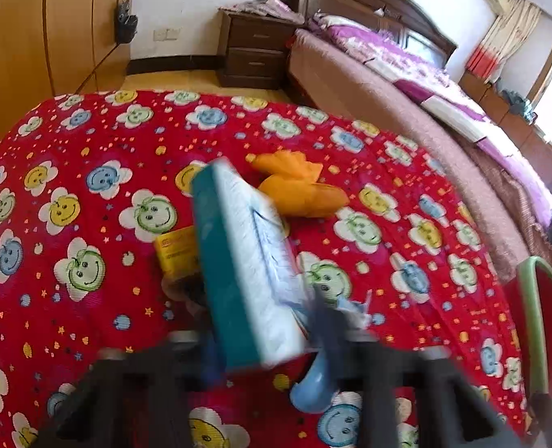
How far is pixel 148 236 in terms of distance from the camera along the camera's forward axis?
133 millimetres

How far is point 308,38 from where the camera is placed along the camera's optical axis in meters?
1.137

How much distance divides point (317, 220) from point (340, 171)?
0.220 feet

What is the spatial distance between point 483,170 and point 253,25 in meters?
1.357

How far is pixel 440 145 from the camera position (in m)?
0.643

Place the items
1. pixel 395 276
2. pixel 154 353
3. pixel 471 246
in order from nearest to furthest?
pixel 154 353
pixel 395 276
pixel 471 246

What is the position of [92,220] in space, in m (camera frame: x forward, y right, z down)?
(0.129, -0.118, -0.003)

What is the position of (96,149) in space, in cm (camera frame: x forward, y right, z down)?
(16.3, -15.1, -6.3)

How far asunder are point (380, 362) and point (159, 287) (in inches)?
4.31

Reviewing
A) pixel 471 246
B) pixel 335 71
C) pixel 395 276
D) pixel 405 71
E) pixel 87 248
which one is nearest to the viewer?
pixel 87 248

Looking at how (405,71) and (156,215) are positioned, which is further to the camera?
(405,71)

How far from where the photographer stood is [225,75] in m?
1.330

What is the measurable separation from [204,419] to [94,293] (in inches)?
3.39

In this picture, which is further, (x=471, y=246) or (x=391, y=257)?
(x=471, y=246)

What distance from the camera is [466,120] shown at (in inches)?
27.23

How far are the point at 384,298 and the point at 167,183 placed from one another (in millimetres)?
164

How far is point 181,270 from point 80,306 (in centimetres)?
6.5

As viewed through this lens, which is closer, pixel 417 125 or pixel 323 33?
pixel 417 125

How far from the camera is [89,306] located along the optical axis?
10.0 cm

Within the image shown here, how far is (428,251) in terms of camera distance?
0.181 meters

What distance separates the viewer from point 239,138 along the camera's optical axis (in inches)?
8.12

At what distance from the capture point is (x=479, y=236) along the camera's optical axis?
21.1cm

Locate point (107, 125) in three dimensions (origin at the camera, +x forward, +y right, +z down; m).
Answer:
(0.182, -0.158, -0.093)
